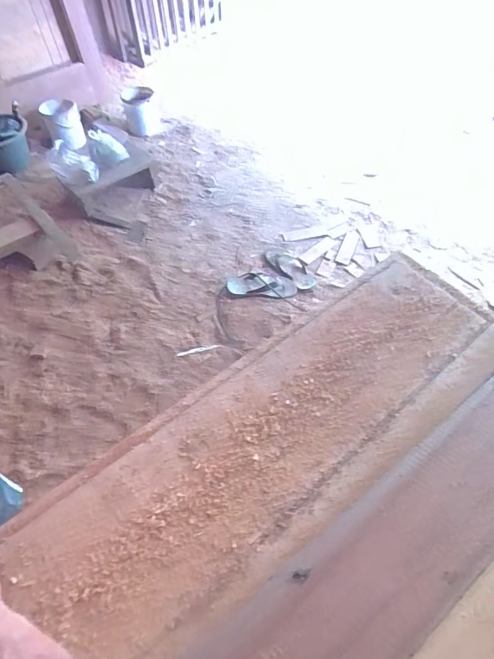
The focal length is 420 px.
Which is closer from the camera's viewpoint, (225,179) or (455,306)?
(455,306)

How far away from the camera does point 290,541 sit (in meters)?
0.406

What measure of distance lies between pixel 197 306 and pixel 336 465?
1.107 metres

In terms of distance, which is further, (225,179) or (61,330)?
(225,179)

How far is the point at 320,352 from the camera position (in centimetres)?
52.6

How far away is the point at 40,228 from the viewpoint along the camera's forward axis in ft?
5.115

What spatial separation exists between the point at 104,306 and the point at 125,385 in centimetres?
33.5

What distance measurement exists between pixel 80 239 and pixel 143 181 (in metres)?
0.402

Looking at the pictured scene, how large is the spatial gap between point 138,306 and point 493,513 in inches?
50.81

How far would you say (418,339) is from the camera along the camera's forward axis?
1.768 ft

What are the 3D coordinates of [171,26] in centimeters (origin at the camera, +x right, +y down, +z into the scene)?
(-37.9, -152.7, 211.3)

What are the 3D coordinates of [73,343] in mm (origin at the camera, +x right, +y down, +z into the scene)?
(-581, 46, 1409)

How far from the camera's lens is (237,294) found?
149.6 cm

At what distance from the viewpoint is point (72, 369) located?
4.408 feet

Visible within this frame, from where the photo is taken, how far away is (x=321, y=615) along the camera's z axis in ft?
1.123

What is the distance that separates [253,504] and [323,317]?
25.4 cm

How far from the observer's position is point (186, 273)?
1.591 meters

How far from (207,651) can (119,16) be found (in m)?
2.656

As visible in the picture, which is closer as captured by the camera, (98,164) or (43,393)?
(43,393)

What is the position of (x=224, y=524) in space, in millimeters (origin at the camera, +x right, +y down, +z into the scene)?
(-22, 192, 412)

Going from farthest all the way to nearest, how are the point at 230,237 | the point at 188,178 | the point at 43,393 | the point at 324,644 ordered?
the point at 188,178, the point at 230,237, the point at 43,393, the point at 324,644

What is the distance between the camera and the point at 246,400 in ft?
1.606

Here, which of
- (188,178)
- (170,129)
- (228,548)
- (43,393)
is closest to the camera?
(228,548)
